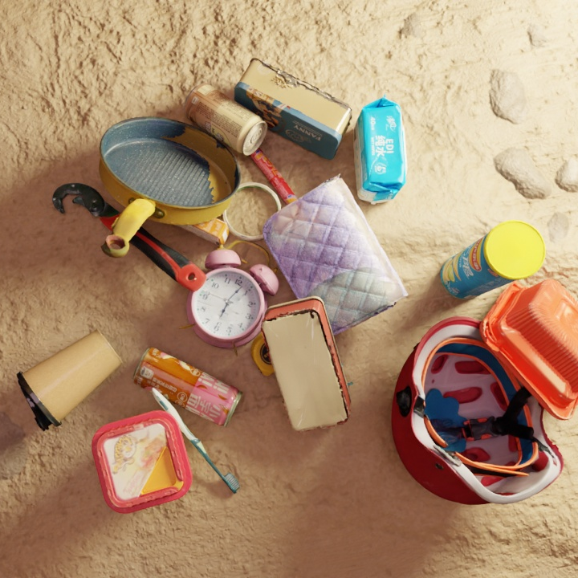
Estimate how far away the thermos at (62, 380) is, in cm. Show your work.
Opposite edges: (28, 404), (118, 355)
Actual size parallel to the image plane ≈ 14.2 cm
Apparent size = √((118 - 28)² + (404 - 355)²) = 102 px
Focal length ≈ 740 px
Depth = focal length · actual size / apparent size = 740 · 14.2 / 102 = 103.0 cm
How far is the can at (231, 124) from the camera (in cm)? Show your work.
Opposite edges: (187, 95), (261, 143)
Actual size parallel to the image plane ≈ 12.8 cm
Apparent size = √((261 - 187)² + (143 - 95)²) = 88 px
Depth = focal length · actual size / apparent size = 740 · 12.8 / 88 = 107.6 cm
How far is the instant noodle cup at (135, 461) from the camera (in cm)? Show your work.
Opposite edges: (97, 474), (186, 448)
Actual size parallel to the image plane ≈ 12.3 cm
Apparent size = √((186 - 97)² + (474 - 448)²) = 93 px
Depth = focal length · actual size / apparent size = 740 · 12.3 / 93 = 97.9 cm
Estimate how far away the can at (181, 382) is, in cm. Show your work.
Opposite edges: (139, 362), (235, 410)
Actual size parallel to the image plane ≈ 14.9 cm
Apparent size = √((235 - 139)² + (410 - 362)²) = 107 px
Depth = focal length · actual size / apparent size = 740 · 14.9 / 107 = 103.0 cm
